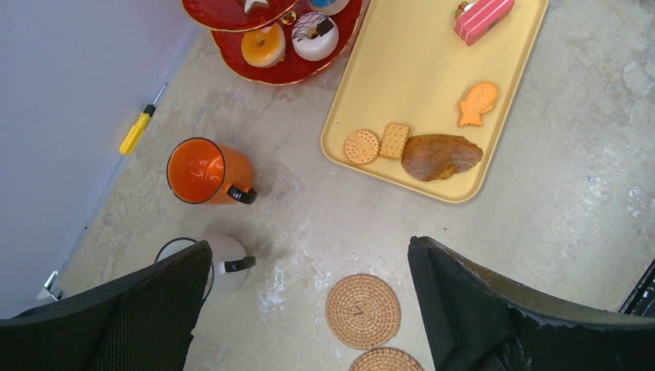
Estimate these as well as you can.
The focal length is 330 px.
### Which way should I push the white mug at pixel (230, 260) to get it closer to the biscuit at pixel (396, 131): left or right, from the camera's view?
right

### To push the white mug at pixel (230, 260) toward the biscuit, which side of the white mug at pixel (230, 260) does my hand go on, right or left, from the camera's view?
left

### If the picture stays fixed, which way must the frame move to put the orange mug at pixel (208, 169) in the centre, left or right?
left

